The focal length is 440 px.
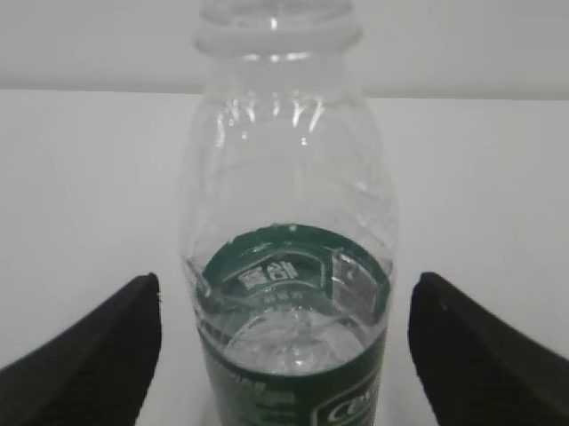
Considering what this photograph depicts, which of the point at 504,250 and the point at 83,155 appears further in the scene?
the point at 83,155

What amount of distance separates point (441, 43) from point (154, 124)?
275mm

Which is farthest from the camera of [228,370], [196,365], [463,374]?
[196,365]

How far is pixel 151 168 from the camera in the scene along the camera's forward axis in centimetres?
33.8

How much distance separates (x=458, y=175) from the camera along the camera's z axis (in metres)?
0.30

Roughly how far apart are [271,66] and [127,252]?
25.5 centimetres

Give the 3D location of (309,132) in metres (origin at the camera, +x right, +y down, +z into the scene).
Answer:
(0.019, -0.054, 0.369)

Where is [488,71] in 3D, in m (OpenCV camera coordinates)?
(0.192, -0.119, 0.419)

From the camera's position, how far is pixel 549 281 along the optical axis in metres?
0.22

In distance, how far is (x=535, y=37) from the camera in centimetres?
39.6

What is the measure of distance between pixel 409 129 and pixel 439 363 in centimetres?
28.8

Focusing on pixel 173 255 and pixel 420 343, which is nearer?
pixel 420 343

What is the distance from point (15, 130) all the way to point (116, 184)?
0.498 feet

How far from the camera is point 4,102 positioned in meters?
0.45

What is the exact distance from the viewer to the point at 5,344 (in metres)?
0.22

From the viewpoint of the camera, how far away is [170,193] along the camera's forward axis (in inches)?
12.21

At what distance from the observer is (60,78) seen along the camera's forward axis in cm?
47.4

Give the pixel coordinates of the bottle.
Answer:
(290, 266)
